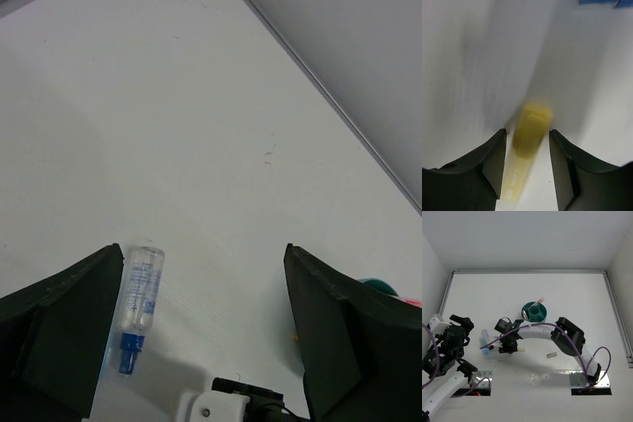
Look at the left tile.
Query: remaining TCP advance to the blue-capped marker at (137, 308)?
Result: The blue-capped marker at (137, 308): 74mm.
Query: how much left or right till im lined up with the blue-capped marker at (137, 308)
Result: My estimate is 77mm left.
